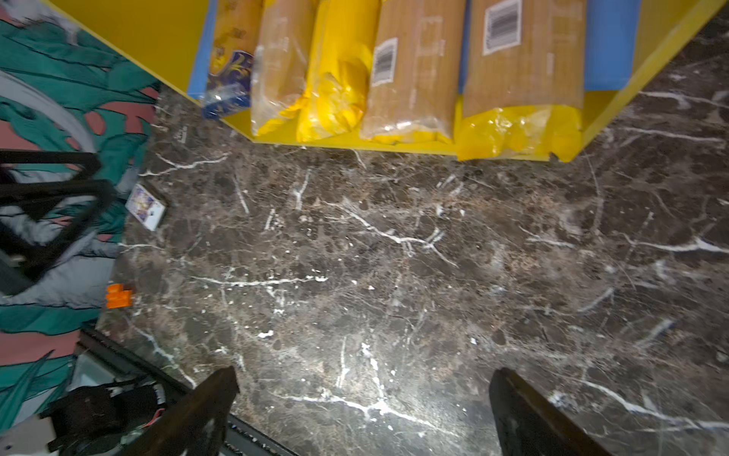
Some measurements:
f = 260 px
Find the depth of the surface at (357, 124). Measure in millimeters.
244 millimeters, roughly.

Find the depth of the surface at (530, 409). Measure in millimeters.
72 millimeters, roughly.

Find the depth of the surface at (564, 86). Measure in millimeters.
175 millimeters, roughly.

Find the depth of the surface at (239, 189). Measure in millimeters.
495 millimeters, roughly.

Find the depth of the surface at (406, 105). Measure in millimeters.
215 millimeters, roughly.

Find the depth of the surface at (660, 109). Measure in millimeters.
292 millimeters, roughly.

